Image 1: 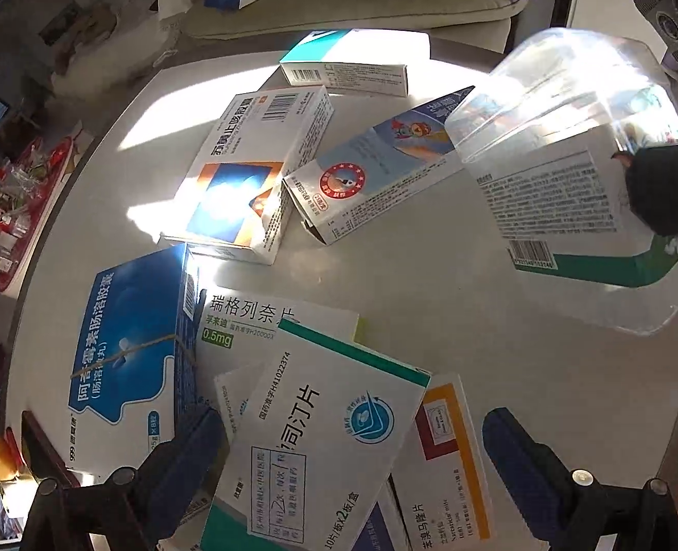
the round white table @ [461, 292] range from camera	6.0 inches
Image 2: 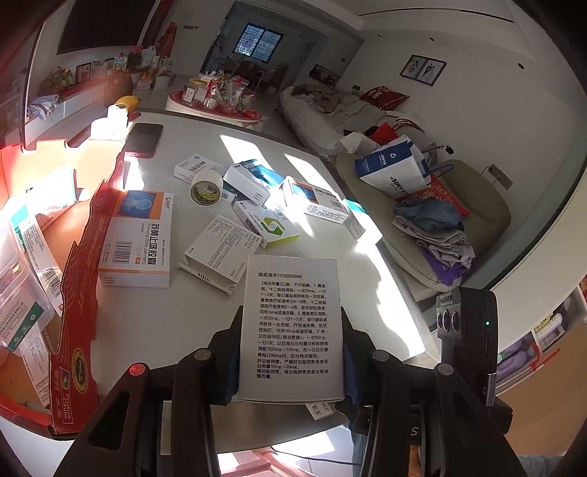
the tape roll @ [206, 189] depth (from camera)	11.9 inches
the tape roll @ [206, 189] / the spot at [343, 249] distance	10.2 inches
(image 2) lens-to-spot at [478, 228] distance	39.0 inches
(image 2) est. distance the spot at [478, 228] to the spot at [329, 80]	184.5 inches
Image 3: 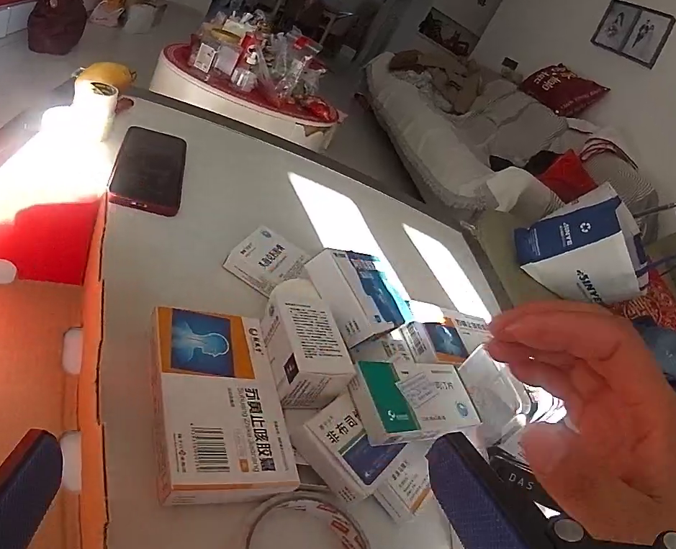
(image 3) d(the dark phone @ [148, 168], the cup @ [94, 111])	3.8 inches
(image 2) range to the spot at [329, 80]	152.9 inches
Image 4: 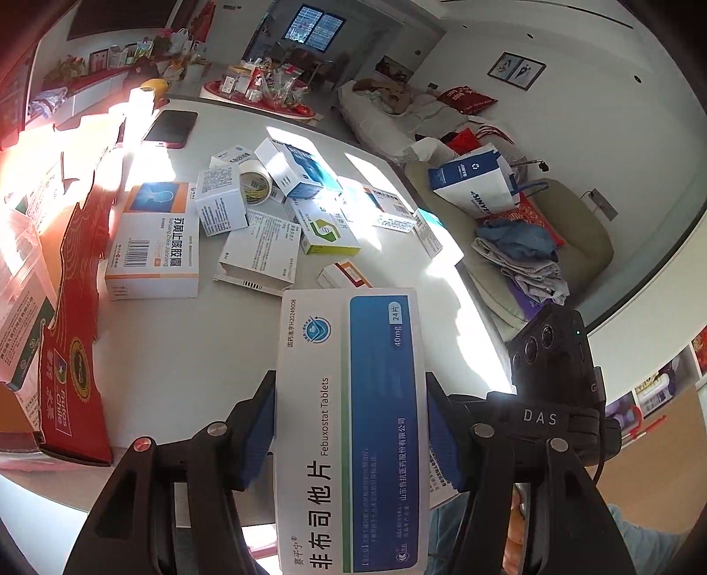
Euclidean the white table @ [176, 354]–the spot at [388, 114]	129.1 inches
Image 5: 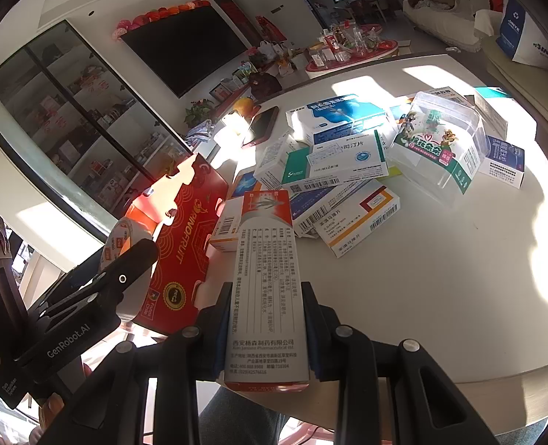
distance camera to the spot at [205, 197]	13.7 inches
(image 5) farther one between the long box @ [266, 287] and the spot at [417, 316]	The spot at [417, 316]
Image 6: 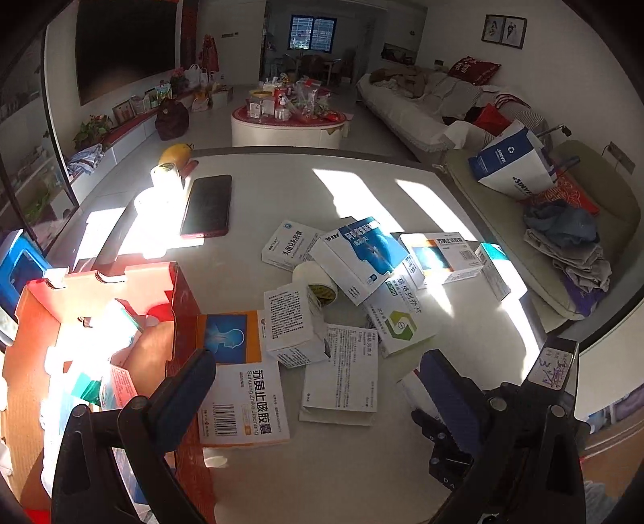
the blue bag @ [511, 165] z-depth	26.2 inches
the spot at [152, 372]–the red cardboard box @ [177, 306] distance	4.0 inches
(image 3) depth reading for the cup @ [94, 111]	15.9 inches
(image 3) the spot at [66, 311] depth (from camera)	10.0 inches
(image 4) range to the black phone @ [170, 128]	11.7 inches
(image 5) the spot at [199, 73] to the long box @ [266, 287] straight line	111.2 inches
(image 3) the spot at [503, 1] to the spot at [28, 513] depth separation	140.5 inches
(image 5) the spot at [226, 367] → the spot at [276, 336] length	1.0 inches
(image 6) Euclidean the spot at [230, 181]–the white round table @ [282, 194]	4.0 inches
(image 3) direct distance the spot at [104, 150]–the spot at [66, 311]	9.5 inches
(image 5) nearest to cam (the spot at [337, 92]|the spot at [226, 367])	The spot at [226, 367]
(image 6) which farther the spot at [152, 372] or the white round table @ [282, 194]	The white round table @ [282, 194]
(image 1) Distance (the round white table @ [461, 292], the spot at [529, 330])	1.6 inches
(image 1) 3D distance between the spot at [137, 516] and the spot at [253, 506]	2.2 inches
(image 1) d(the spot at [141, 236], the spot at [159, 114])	7.0 inches
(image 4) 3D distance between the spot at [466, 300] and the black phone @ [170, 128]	22.3 inches
